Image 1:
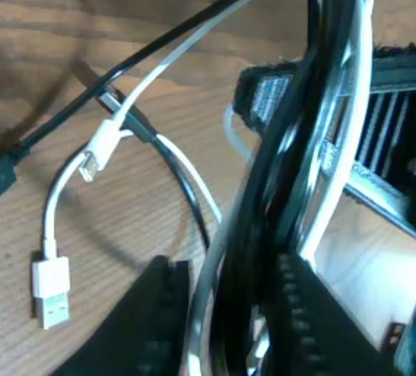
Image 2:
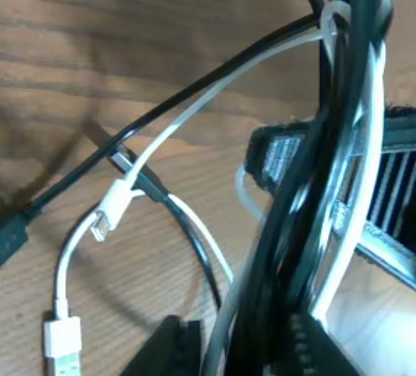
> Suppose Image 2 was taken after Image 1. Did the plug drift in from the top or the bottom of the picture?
The top.
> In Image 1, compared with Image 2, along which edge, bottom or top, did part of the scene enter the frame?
Bottom.
